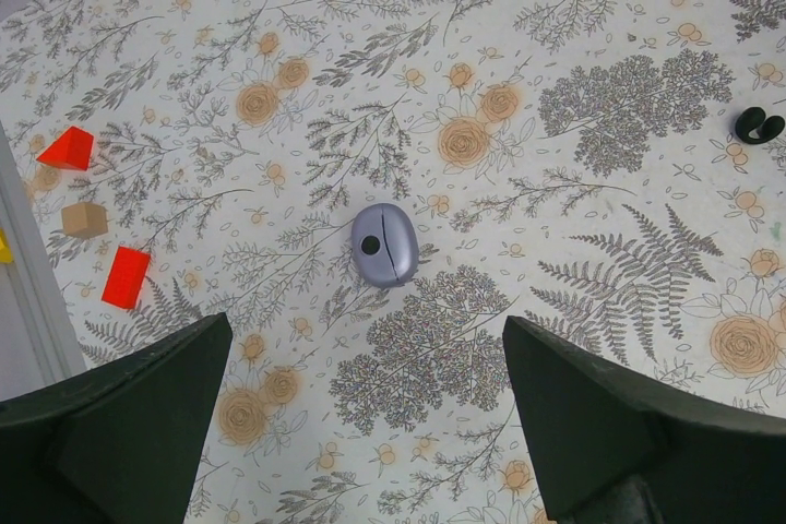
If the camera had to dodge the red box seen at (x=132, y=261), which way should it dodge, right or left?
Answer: Right.
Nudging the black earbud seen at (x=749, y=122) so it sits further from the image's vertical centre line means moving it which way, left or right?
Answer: Right.
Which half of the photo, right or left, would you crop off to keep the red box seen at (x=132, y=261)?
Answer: Right.
